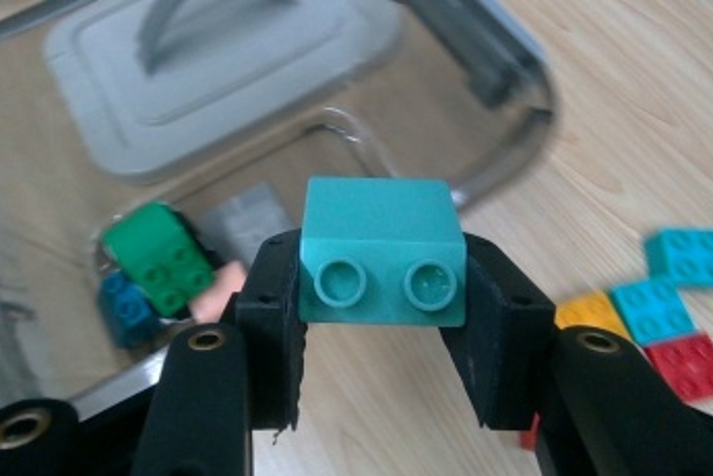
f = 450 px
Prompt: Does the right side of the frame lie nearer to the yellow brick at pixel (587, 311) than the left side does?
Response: yes

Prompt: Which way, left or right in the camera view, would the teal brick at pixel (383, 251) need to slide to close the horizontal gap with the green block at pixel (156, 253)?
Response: left

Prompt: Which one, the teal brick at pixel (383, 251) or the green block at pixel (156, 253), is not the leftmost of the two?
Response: the teal brick

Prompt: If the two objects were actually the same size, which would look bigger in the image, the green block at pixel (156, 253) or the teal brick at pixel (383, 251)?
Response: the teal brick

